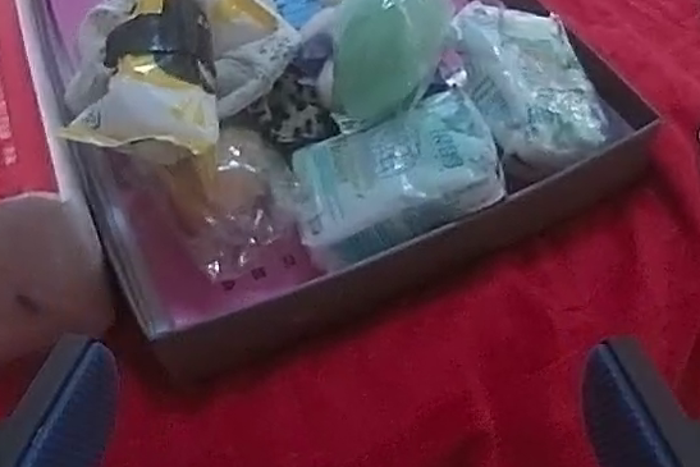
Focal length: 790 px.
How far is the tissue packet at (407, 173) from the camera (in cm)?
29.2
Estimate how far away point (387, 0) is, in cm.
29.9
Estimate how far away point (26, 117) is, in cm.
26.6
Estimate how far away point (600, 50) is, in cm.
37.3
